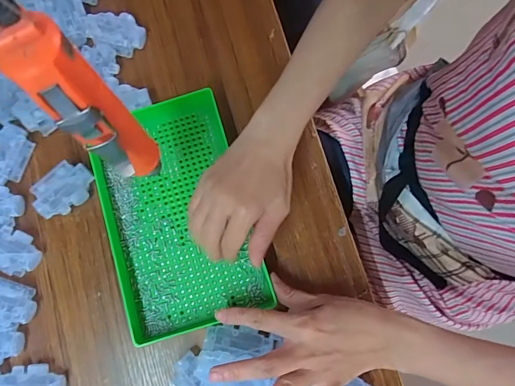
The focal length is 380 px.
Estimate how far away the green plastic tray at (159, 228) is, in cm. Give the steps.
Edges: (140, 108), (206, 326)
Actual span ≈ 24.5 cm
Span in the image = √((206 − 140)² + (326 − 108)²) = 228 px
Distance from the camera = focal length × actual span ÷ span in the image = 380 × 24.5 ÷ 228 = 40.8 cm
